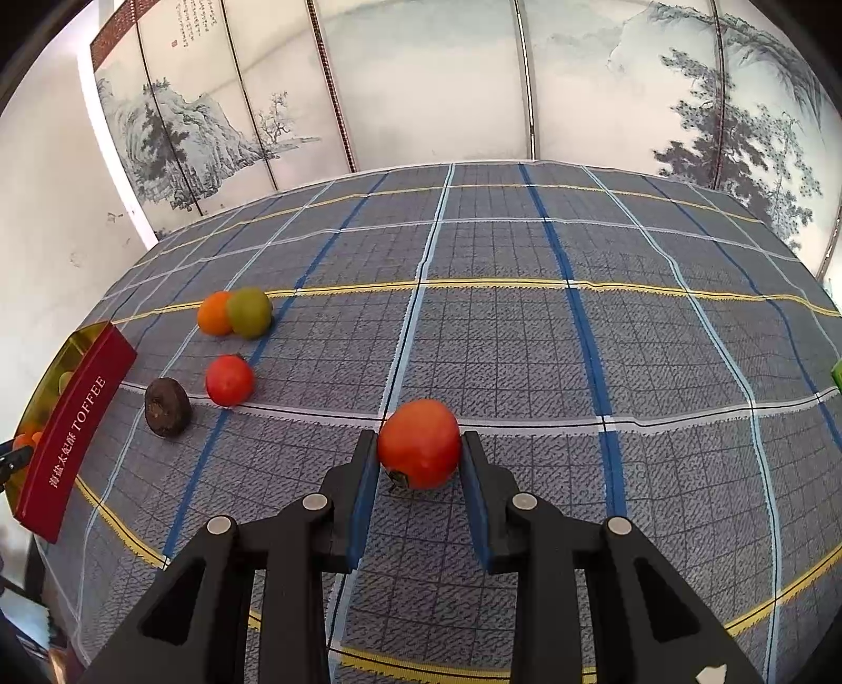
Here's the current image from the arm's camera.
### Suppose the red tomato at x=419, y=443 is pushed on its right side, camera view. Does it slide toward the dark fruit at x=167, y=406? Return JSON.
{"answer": "yes"}

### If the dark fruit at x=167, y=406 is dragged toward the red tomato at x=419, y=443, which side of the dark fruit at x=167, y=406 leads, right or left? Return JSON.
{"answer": "right"}

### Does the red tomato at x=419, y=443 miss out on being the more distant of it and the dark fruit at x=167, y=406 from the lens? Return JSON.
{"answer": "yes"}

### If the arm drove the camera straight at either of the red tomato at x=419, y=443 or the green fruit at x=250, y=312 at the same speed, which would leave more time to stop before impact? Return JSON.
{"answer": "the green fruit"}

